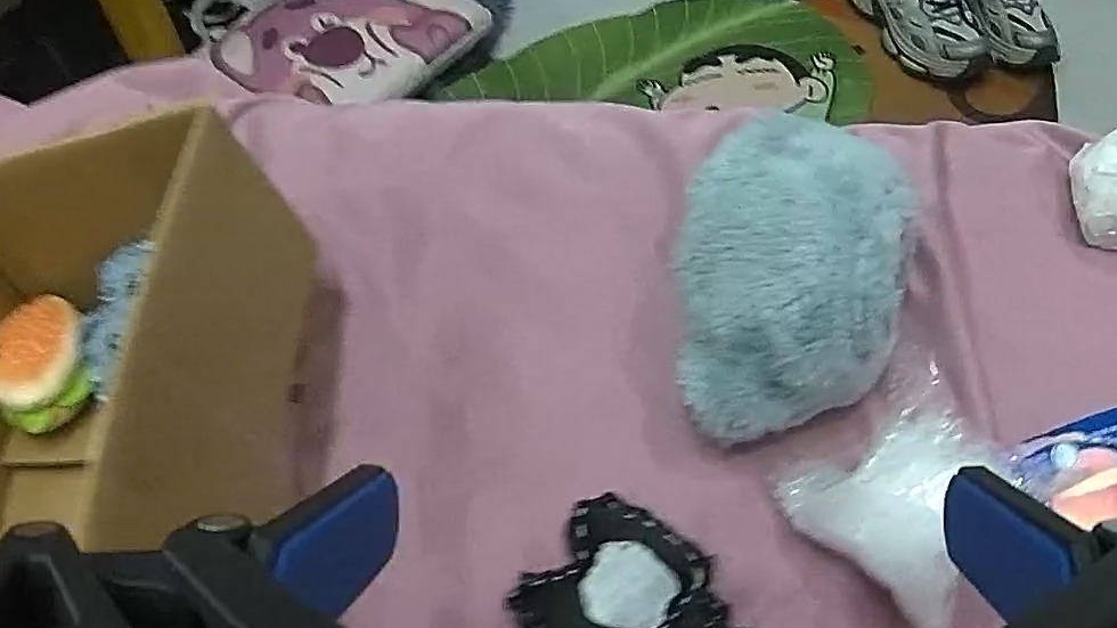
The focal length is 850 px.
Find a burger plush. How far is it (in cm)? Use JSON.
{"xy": [38, 364], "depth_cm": 25.5}
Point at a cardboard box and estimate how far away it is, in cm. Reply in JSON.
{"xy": [206, 333], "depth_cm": 21.2}
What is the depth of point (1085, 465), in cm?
24.0
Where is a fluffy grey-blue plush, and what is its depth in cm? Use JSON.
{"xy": [793, 276], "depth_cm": 23.4}
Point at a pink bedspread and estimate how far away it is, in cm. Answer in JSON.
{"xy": [514, 253], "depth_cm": 32.1}
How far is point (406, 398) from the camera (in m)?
0.288
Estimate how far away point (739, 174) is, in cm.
25.0
